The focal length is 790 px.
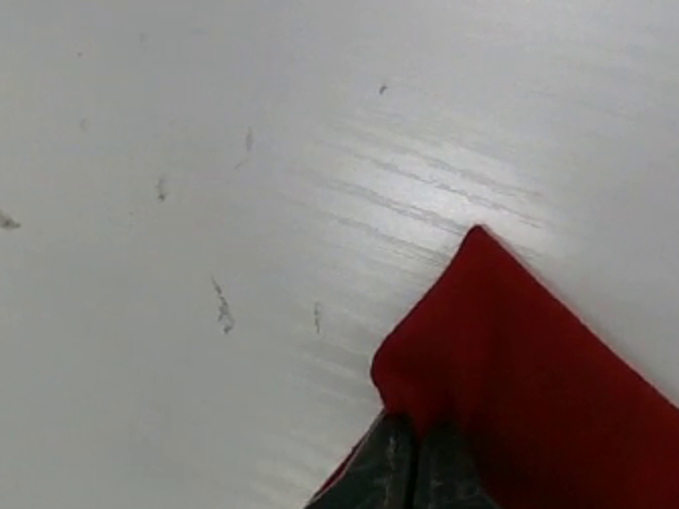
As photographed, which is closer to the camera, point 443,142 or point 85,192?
point 443,142

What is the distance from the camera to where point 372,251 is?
15.0 centimetres

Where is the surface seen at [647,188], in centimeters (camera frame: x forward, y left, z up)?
(13.4, -5.4, 1.2)

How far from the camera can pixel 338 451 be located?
0.155 metres

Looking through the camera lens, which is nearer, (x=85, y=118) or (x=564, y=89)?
(x=564, y=89)

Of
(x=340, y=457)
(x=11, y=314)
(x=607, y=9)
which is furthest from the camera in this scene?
(x=11, y=314)

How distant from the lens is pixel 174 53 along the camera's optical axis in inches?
6.30

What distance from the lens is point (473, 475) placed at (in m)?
0.106

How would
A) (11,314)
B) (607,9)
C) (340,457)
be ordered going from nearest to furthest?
(607,9) → (340,457) → (11,314)

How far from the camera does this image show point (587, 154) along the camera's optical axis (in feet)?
0.449

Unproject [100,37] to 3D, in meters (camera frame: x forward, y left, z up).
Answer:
(0.165, 0.045, 0.041)

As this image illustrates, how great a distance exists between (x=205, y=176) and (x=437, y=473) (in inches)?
3.14

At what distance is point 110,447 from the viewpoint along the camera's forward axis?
171 millimetres

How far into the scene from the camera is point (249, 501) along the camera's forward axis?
161 mm

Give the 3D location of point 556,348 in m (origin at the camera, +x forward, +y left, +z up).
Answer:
(0.138, -0.039, -0.017)

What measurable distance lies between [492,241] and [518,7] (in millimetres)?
41

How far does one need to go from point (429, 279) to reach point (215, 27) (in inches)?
2.43

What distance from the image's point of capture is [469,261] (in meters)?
0.143

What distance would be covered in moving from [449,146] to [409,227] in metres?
0.016

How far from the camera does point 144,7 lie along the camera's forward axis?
0.530ft

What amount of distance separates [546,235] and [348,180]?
0.038 meters
